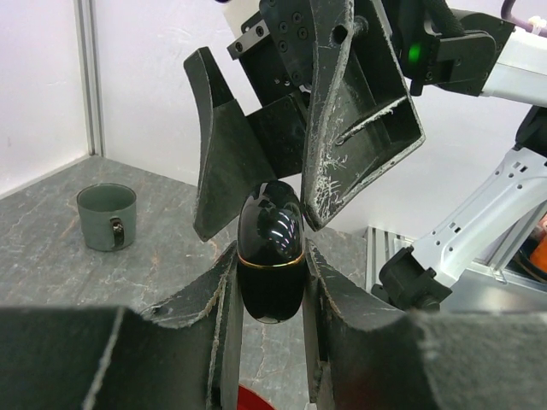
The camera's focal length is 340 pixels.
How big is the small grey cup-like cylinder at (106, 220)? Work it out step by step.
Real size: about 11.5 cm
Edges: (106, 184), (106, 250)
Size in pixels = 250 - 184 = 66 px
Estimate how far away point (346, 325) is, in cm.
6.1
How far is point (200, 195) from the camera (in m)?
0.191
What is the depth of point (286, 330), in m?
0.507
